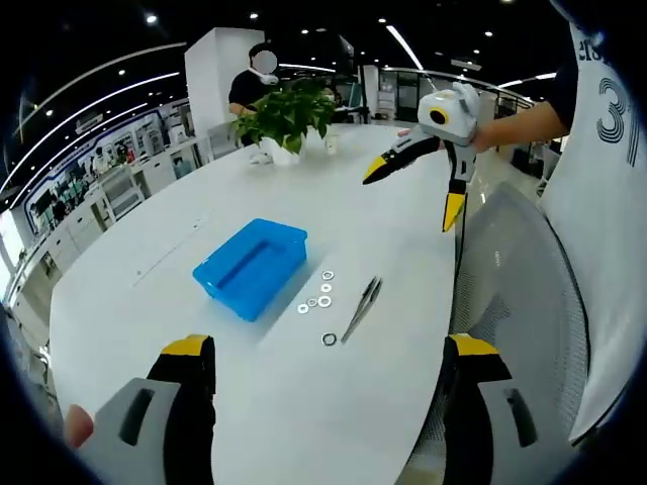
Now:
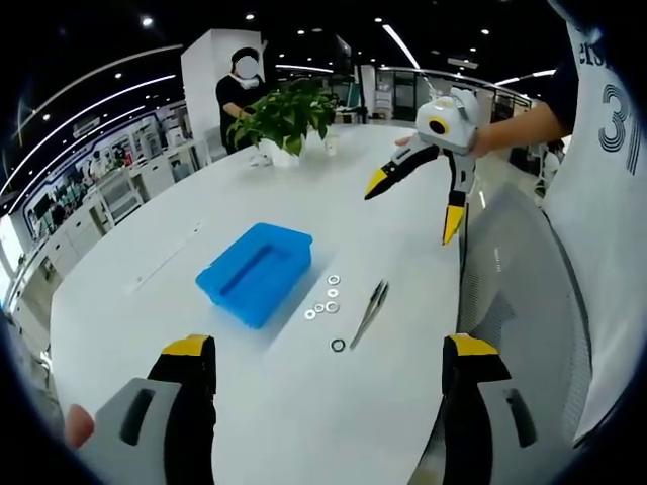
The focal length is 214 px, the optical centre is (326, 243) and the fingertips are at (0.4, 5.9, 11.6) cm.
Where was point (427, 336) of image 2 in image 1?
[420, 333]
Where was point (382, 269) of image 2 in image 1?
[378, 264]
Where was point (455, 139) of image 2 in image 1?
[456, 130]
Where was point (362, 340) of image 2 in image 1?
[354, 335]
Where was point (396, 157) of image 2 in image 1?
[397, 145]
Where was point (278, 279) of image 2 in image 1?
[273, 273]
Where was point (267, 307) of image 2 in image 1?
[261, 301]
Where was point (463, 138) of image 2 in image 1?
[464, 129]
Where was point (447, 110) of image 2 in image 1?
[448, 101]
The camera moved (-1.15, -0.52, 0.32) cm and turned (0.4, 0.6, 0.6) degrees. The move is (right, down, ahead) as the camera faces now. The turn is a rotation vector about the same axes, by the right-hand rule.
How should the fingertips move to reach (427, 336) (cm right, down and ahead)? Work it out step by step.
In image 1: (420, 333)
Lens distortion: too large to triangulate
Depth ≈ 24.1 cm
Right of the camera ≈ 13.3 cm
Down from the camera ≈ 12.4 cm
Offset = (right, down, depth) - fingertips = (13.3, 12.4, 24.1) - (0.4, 5.9, 11.6) = (12.9, 6.5, 12.5) cm
Is that point where the fingertips would close? no
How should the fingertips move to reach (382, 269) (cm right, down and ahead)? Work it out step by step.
In image 1: (378, 264)
Lens distortion: small
Corrected for the turn = (378, 264) rotated by (-0.4, -0.6, -0.6) degrees = (376, 265)
Parallax in x = 376 - 382 = -6 px, too small to triangulate
Depth ≈ 34.6 cm
Right of the camera ≈ 9.3 cm
Down from the camera ≈ 4.3 cm
Offset = (right, down, depth) - fingertips = (9.3, 4.3, 34.6) - (0.4, 5.9, 11.6) = (8.9, -1.6, 23.0) cm
Is that point where the fingertips would close? no
